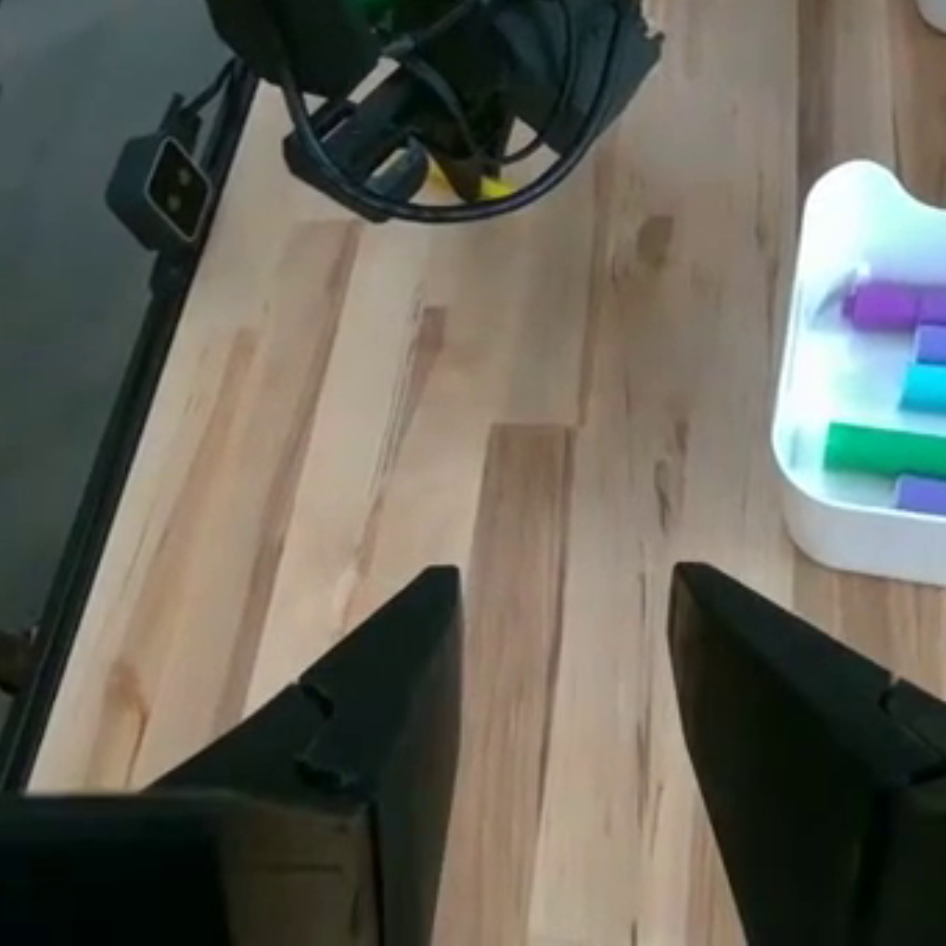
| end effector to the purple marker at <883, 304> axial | 11 inches |
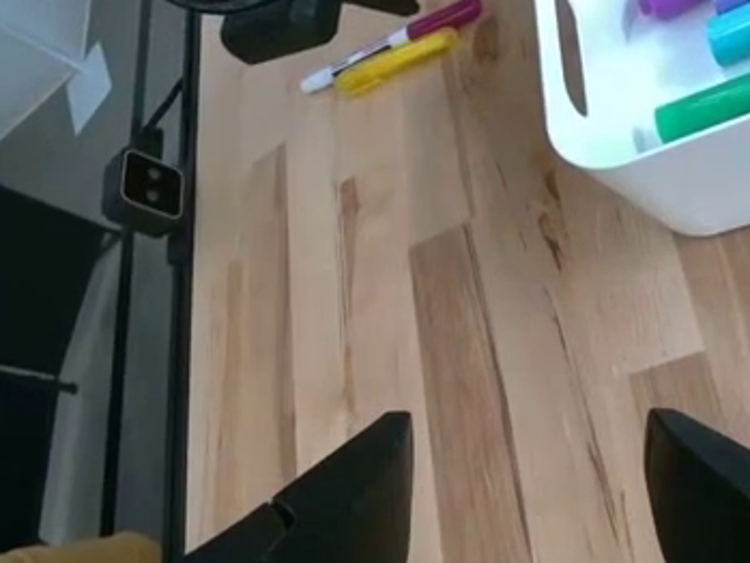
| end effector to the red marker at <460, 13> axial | 13 inches |
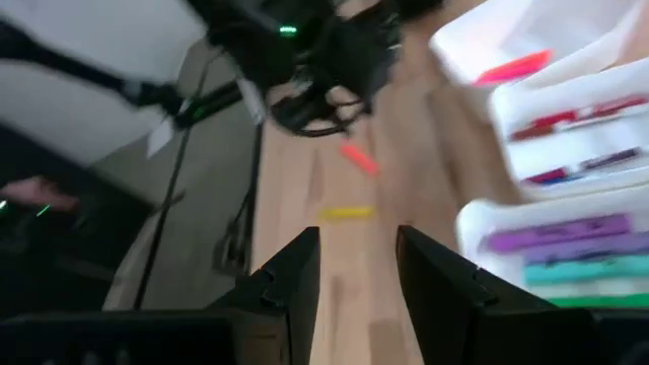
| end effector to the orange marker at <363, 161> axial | 15 inches |
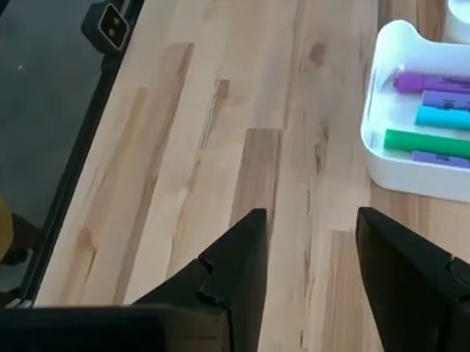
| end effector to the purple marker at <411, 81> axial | 11 inches |
